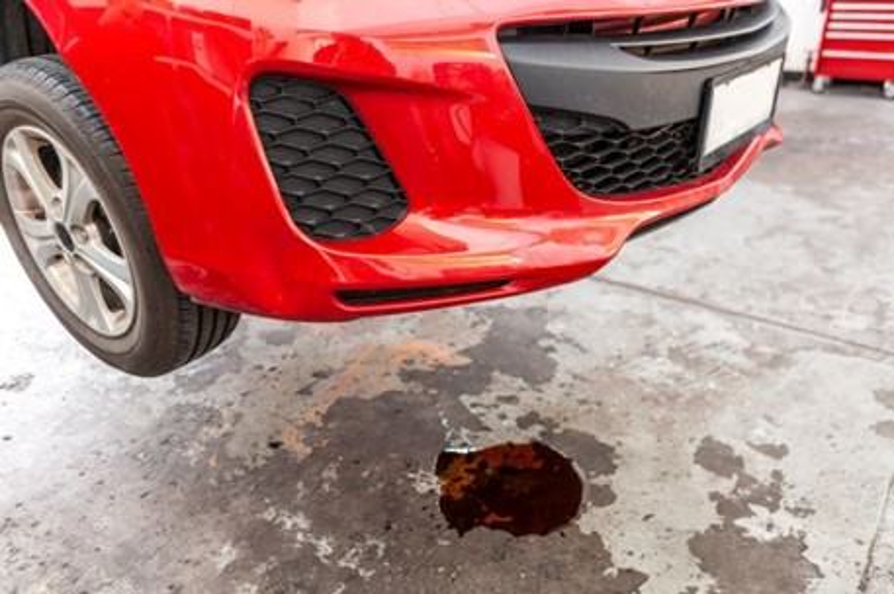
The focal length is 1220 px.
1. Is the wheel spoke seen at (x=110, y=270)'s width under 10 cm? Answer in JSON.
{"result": true}
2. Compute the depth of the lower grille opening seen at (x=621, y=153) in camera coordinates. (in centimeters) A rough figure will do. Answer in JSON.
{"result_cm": 244}
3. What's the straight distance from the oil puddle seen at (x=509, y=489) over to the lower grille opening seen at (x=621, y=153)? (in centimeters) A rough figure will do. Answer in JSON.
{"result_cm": 78}
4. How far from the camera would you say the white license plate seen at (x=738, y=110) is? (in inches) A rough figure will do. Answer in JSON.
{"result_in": 104}
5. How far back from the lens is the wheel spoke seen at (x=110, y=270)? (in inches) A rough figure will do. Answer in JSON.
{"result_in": 102}
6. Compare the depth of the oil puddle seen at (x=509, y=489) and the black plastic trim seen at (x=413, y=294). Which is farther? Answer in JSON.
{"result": "oil puddle"}
